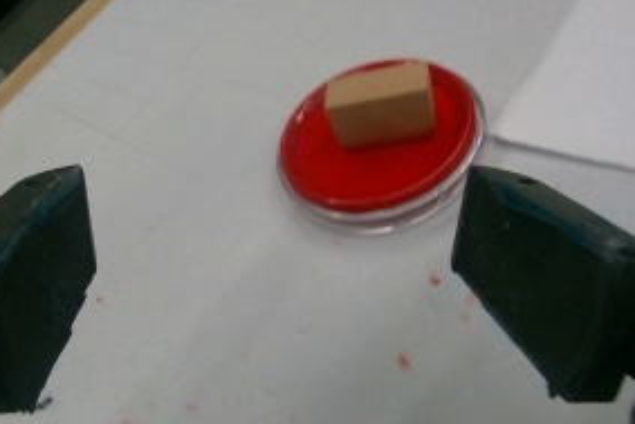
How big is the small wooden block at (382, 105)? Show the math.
Real span ≈ 3.5 cm
Endpoints: (326, 114), (430, 98)
Apparent span = √((430 - 326)² + (114 - 98)²) = 105 px
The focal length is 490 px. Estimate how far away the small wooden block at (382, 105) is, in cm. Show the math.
Distance = focal length · real span / apparent span = 490 · 3.5 / 105 = 16.3 cm
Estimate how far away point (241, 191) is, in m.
0.220
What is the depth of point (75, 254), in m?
0.096
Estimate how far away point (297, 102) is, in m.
0.238
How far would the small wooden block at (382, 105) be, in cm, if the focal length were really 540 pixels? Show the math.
Distance = focal length · real span / apparent span = 540 · 3.5 / 105 = 18.0 cm
